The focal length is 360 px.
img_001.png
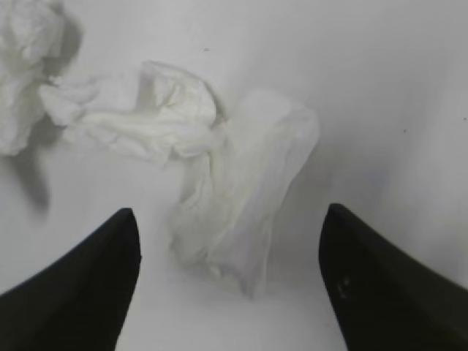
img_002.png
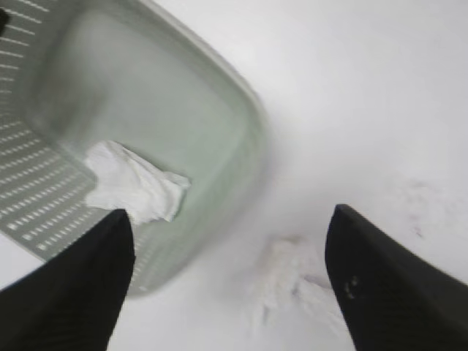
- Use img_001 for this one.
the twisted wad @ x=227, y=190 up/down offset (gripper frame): 7 mm up.
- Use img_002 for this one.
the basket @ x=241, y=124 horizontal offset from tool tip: 11 mm right.
